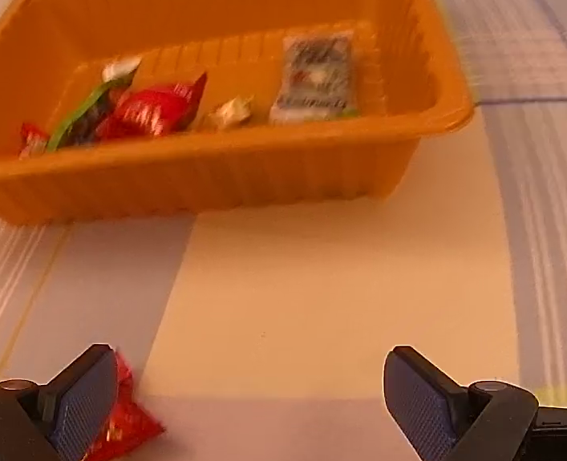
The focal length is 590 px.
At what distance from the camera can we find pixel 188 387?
0.744 ft

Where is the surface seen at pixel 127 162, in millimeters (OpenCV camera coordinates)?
(-62, -27, 234)

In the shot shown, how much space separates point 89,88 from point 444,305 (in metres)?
0.28

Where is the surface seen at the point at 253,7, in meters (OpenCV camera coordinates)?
(-0.019, -0.149, 0.383)

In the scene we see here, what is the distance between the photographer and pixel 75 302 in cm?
26.6

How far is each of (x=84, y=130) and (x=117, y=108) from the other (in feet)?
0.07

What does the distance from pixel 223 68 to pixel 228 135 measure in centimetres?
15.9

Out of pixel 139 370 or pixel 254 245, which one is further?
pixel 254 245

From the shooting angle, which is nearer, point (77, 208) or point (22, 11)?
point (77, 208)

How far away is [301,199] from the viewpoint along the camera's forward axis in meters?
0.28

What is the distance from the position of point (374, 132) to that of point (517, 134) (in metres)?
0.12

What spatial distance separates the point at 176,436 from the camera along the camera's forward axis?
21.2cm

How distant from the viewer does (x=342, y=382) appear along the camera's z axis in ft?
0.72

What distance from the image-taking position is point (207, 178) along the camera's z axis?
264mm

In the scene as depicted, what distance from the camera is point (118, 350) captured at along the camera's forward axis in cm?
24.4

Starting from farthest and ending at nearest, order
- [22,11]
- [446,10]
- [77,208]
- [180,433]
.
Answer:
[446,10] > [22,11] > [77,208] > [180,433]

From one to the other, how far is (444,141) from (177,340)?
0.17 metres

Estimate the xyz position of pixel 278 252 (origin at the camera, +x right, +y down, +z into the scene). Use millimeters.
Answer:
(-2, 10, 268)

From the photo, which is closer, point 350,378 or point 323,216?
point 350,378

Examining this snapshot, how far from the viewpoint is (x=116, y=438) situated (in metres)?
0.20

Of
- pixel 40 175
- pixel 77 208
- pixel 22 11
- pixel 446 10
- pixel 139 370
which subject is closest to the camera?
pixel 139 370

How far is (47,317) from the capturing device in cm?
26.2
